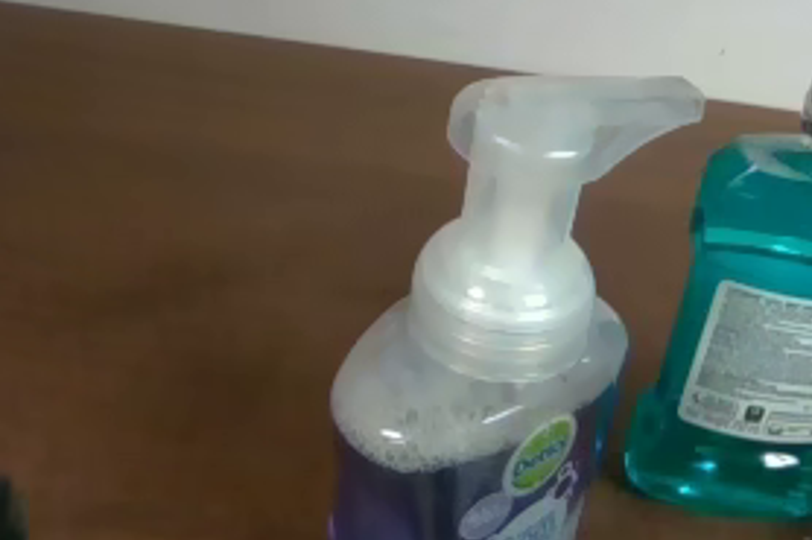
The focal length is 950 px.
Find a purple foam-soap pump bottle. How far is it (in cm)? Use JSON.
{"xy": [474, 448], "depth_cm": 20.5}
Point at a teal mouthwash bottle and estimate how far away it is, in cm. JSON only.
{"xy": [804, 316], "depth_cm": 27.3}
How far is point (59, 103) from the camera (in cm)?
50.9
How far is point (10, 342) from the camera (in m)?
0.349
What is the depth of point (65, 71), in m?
0.544
